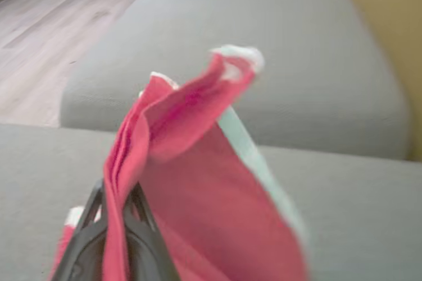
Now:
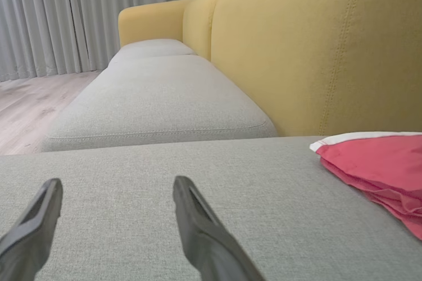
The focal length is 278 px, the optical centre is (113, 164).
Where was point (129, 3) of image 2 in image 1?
out of view
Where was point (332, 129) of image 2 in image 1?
out of view
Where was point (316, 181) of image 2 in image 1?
out of view
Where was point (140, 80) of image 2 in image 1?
out of view
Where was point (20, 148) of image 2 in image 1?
[64, 66]
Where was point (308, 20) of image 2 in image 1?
out of view
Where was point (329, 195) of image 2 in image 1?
out of view
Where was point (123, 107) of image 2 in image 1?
[173, 53]
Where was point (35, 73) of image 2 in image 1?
out of view
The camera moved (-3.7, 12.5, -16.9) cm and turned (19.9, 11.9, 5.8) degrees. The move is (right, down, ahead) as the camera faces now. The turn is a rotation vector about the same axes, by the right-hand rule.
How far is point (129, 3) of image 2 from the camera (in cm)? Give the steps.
Match in image 1: out of view, so can't triangulate
Depth ≈ 323.4 cm
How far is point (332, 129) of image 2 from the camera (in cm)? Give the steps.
Match in image 1: out of view, so can't triangulate
Depth ≈ 53.3 cm
